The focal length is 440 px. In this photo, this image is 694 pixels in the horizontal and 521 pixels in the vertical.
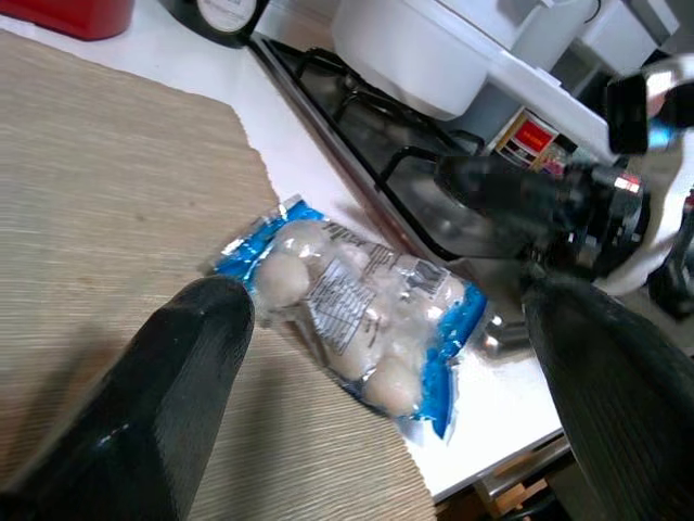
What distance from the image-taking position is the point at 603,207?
0.737 ft

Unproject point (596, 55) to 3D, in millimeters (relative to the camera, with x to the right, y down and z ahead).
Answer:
(430, -361, 764)

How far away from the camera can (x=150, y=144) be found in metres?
0.251

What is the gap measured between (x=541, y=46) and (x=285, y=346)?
608mm

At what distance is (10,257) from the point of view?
15.4 cm

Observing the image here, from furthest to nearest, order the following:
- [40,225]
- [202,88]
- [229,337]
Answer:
[202,88], [40,225], [229,337]

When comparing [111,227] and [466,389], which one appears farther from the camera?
[466,389]

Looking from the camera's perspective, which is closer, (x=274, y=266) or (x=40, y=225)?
(x=40, y=225)

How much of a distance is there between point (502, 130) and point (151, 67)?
20.85 inches

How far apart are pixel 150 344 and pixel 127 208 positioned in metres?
0.156

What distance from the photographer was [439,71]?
0.449 m

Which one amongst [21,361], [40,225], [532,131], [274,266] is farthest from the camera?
[532,131]

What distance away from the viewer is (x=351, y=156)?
1.276ft

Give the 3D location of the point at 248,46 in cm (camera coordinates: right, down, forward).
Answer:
(-11.6, -24.8, 50.2)

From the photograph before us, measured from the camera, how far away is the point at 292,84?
0.459 meters

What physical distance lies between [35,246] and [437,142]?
0.429 m

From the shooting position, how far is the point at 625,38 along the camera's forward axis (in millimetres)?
754

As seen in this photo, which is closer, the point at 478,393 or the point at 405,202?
the point at 478,393

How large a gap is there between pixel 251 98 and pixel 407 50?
16.6 centimetres

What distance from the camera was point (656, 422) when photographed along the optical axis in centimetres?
6.3

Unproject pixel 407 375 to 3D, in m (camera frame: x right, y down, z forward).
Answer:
(0.026, 0.052, 0.204)

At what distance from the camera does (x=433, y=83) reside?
45.7 centimetres

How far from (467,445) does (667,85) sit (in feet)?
0.630
